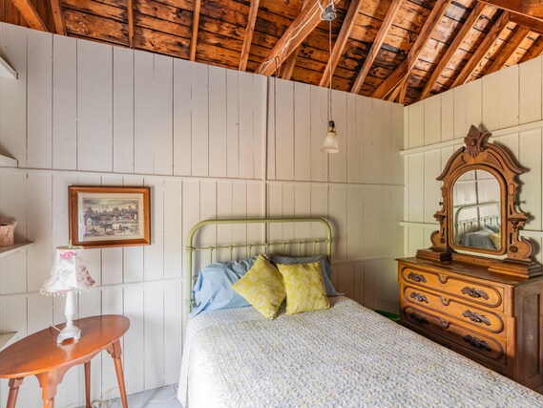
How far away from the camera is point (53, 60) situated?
2.16 metres

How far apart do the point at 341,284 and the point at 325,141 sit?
5.69ft

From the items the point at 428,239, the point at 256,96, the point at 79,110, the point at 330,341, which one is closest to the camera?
the point at 330,341

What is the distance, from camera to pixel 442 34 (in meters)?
3.16

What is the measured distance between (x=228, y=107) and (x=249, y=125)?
25cm

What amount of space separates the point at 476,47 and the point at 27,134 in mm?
4520

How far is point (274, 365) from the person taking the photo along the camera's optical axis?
1.54 metres

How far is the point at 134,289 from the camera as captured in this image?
2.35 m

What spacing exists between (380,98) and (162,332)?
3.60m

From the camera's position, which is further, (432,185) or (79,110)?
(432,185)

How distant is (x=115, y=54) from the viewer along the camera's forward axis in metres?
2.32

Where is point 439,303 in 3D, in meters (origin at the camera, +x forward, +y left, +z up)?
(2.54, -1.50, -0.88)

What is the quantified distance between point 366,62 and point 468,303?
2.60 metres

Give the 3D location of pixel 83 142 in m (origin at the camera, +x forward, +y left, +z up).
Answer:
(2.23, 1.45, 0.47)

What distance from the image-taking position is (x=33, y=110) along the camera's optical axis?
6.90ft

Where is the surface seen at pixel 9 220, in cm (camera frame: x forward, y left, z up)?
(203, 184, -11)

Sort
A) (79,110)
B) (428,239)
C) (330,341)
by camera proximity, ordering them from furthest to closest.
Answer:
(428,239) > (79,110) > (330,341)

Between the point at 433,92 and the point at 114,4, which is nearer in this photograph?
the point at 114,4

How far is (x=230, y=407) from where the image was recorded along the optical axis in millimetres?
1237

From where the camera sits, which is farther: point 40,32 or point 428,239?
point 428,239

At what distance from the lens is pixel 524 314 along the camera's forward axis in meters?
2.15

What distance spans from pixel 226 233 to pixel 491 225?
244cm

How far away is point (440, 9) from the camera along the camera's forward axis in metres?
2.82
